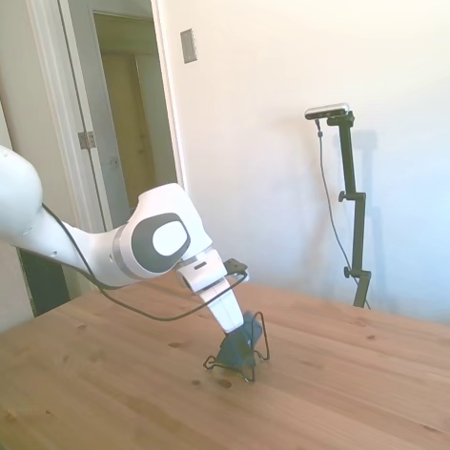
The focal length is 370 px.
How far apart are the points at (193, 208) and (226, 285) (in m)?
0.145
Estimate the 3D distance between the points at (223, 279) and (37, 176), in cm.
30.8
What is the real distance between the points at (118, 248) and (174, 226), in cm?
9.1
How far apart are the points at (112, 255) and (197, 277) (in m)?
0.137
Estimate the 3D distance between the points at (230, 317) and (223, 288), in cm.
4.5
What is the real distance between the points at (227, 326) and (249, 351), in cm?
9.3
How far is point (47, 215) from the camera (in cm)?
55.6
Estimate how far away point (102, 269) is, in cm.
59.8
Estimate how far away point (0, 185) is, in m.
0.412
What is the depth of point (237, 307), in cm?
58.3
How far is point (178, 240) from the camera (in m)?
0.576
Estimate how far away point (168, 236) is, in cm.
56.6
